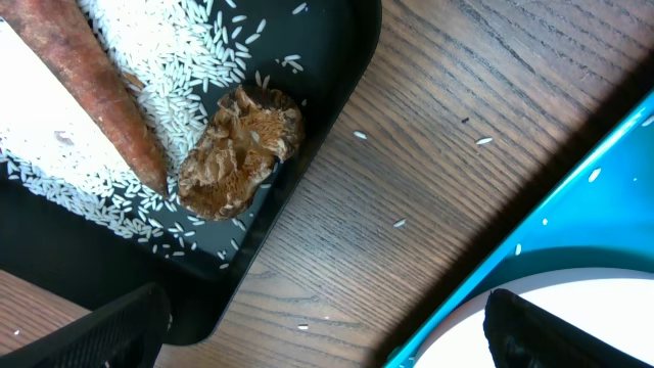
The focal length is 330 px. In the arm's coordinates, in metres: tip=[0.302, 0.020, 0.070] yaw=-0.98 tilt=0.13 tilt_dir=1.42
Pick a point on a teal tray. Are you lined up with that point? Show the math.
Teal tray: pixel (587, 229)
Where the gripper would land: (340, 196)
Offset right in the picture ≈ 0.118 m
Offset up in the picture ≈ -0.011 m
Picture right, in the arm's axes = (cos(yaw), sin(yaw)) = (cos(-0.98), sin(-0.98)) = (0.557, -0.830)
Picture up, in the arm's axes = (-sin(yaw), cos(yaw)) = (0.830, 0.557)
Move = offset right × picture right + offset up × picture up = 0.118 × (0.557, -0.830) + (-0.011) × (0.830, 0.557) = (0.057, -0.104) m
Target = tip + move = (0.302, 0.020) + (0.057, -0.104) = (0.359, -0.084) m
Distance to move = √(0.057² + (-0.104)²) = 0.119 m
Lined up (within 0.02 m)? 0.119 ≥ 0.02, so no
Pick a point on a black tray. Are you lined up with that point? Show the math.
Black tray: pixel (64, 254)
Where the gripper would land: (340, 196)
Offset right in the picture ≈ -0.142 m
Offset up in the picture ≈ -0.030 m
Picture right, in the arm's axes = (cos(yaw), sin(yaw)) = (cos(-0.98), sin(-0.98)) = (0.557, -0.830)
Picture up, in the arm's axes = (-sin(yaw), cos(yaw)) = (0.830, 0.557)
Move = offset right × picture right + offset up × picture up = -0.142 × (0.557, -0.830) + (-0.030) × (0.830, 0.557) = (-0.104, 0.101) m
Target = tip + move = (0.302, 0.020) + (-0.104, 0.101) = (0.198, 0.121) m
Distance to move = √((-0.104)² + 0.101²) = 0.145 m
Lined up (within 0.02 m)? 0.145 ≥ 0.02, so no
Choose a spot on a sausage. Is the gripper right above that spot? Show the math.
Sausage: pixel (48, 24)
Where the gripper would land: (340, 196)
Offset right in the picture ≈ -0.111 m
Offset up in the picture ≈ 0.077 m
Picture right, in the arm's axes = (cos(yaw), sin(yaw)) = (cos(-0.98), sin(-0.98)) = (0.557, -0.830)
Picture up, in the arm's axes = (-sin(yaw), cos(yaw)) = (0.830, 0.557)
Move = offset right × picture right + offset up × picture up = -0.111 × (0.557, -0.830) + 0.077 × (0.830, 0.557) = (0.002, 0.135) m
Target = tip + move = (0.302, 0.020) + (0.002, 0.135) = (0.304, 0.155) m
Distance to move = √(0.002² + 0.135²) = 0.135 m
Lined up (within 0.02 m)? 0.135 ≥ 0.02, so no
